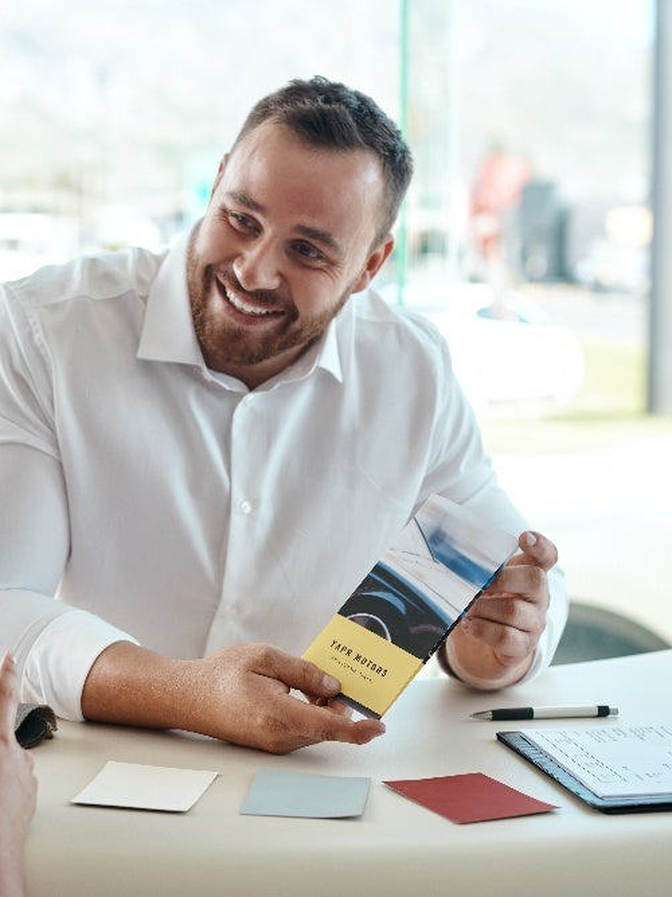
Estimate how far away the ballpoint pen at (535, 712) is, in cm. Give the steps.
Edge pixels: (470, 715), (618, 711)
Physical span across the view ≈ 18.6 cm
Span in the image = √((618 − 470)² + (715 − 711)²) = 148 px
Focal length ≈ 1400 px
Depth = focal length × physical span / span in the image = 1400 × 18.6 / 148 = 175.9 cm
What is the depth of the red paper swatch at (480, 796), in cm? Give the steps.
Edge pixels: (384, 783), (555, 809)
Physical span across the view ≈ 18.0 cm
Span in the image = √((555 − 384)² + (809 − 783)²) = 173 px
Depth = focal length × physical span / span in the image = 1400 × 18.0 / 173 = 145.7 cm
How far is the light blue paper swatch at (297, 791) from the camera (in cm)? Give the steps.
Edge pixels: (247, 791), (368, 799)
Physical span across the view ≈ 12.6 cm
Span in the image = √((368 − 247)² + (799 − 791)²) = 121 px
Depth = focal length × physical span / span in the image = 1400 × 12.6 / 121 = 145.8 cm
